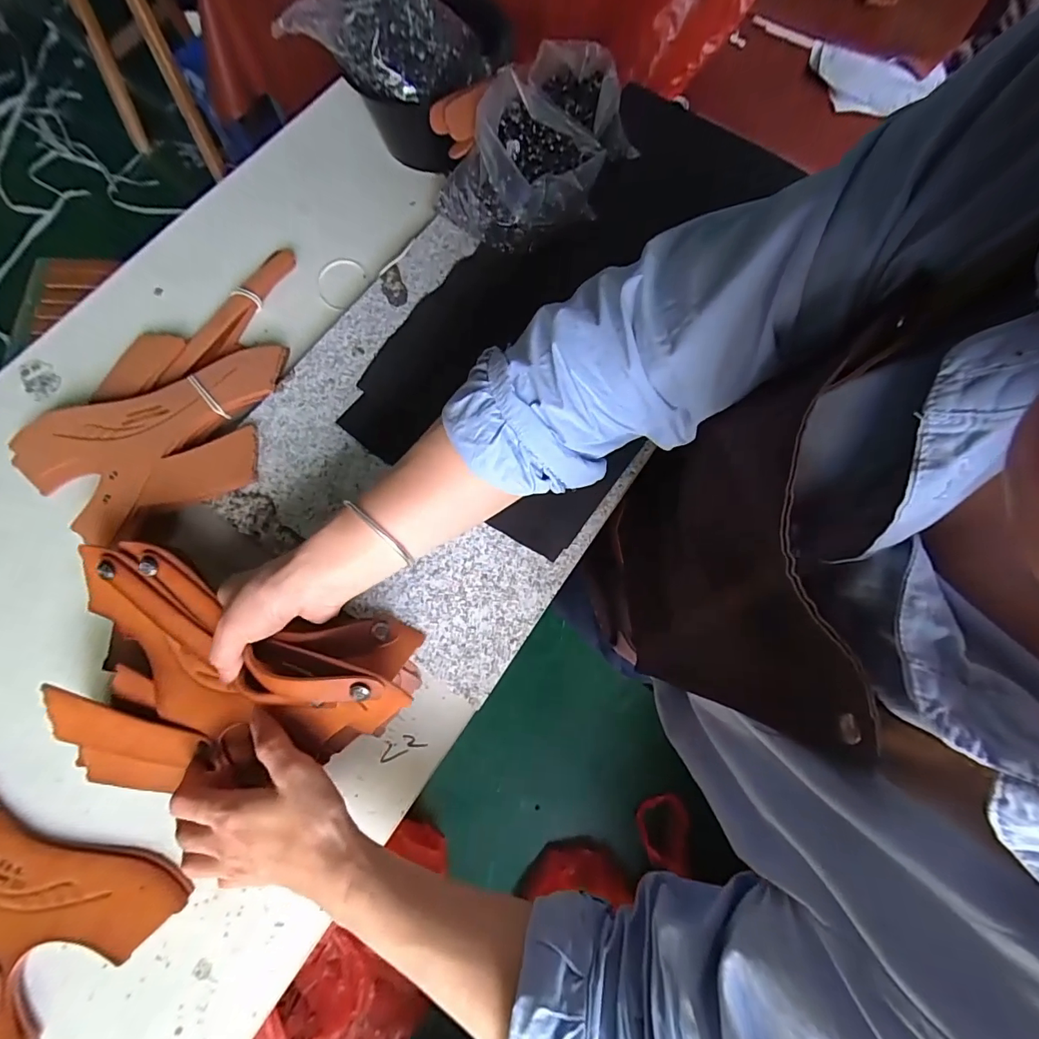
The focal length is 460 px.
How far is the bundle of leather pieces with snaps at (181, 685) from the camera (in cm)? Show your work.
Edges: (41, 694), (409, 694)
Real size ≈ 25.1 cm
Size in pixels = 409 - 41 = 368 px
Depth = focal length · real size / size in pixels = 460 · 25.1 / 368 = 31.4 cm
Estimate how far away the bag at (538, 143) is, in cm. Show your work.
Edges: (544, 41), (544, 232)
Real size ≈ 17.5 cm
Size in pixels = 232 - 41 = 191 px
Depth = focal length · real size / size in pixels = 460 · 17.5 / 191 = 42.1 cm
